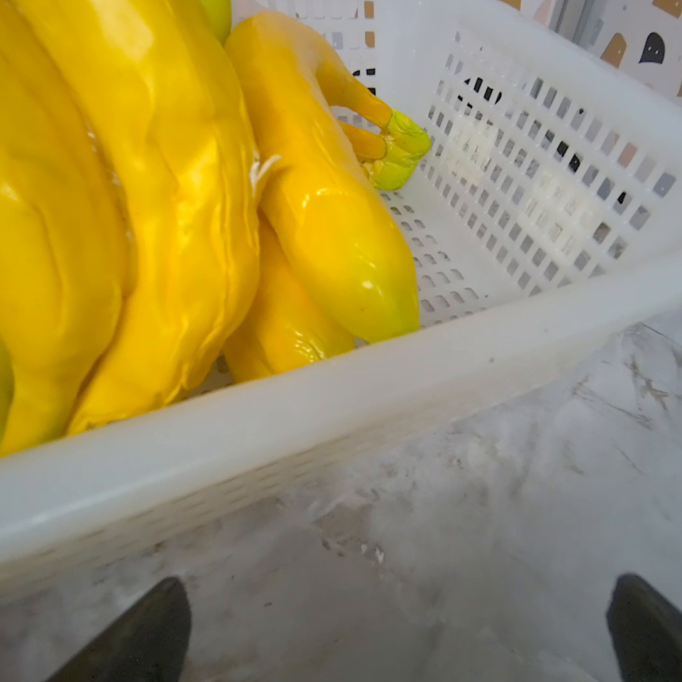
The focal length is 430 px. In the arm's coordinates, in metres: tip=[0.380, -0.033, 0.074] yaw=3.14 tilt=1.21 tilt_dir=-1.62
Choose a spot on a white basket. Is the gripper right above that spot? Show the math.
White basket: pixel (462, 363)
Going straight down, the gripper lands at: (383, 654)
Error right in the image ≈ 0.005 m
Error up in the image ≈ 0.024 m
Image right, in the arm's axes = (cos(yaw), sin(yaw)) = (cos(3.14), sin(3.14)) = (-1.000, 0.002)
Image up, in the arm's axes = (-sin(yaw), cos(yaw)) = (-0.002, -1.000)
Move = error right × image right + error up × image up = 0.005 × (-1.000, 0.002) + 0.024 × (-0.002, -1.000) = (-0.005, -0.024) m
Goal = tip + move = (0.380, -0.033) + (-0.005, -0.024) = (0.375, -0.057) m
Length of the move = √((-0.005)² + (-0.024)²) = 0.025 m
Lined up (within 0.02 m)? 0.025 ≥ 0.02, so no
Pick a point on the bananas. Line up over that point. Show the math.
Bananas: pixel (62, 190)
Going straight down, the gripper lands at: (383, 654)
Error right in the image ≈ -0.075 m
Error up in the image ≈ 0.054 m
Image right, in the arm's axes = (cos(yaw), sin(yaw)) = (cos(3.14), sin(3.14)) = (-1.000, 0.002)
Image up, in the arm's axes = (-sin(yaw), cos(yaw)) = (-0.002, -1.000)
Move = error right × image right + error up × image up = -0.075 × (-1.000, 0.002) + 0.054 × (-0.002, -1.000) = (0.075, -0.054) m
Goal = tip + move = (0.380, -0.033) + (0.075, -0.054) = (0.455, -0.087) m
Length of the move = √(0.075² + (-0.054)²) = 0.092 m
Lined up to begin with (within 0.02 m)? 0.092 ≥ 0.02, so no
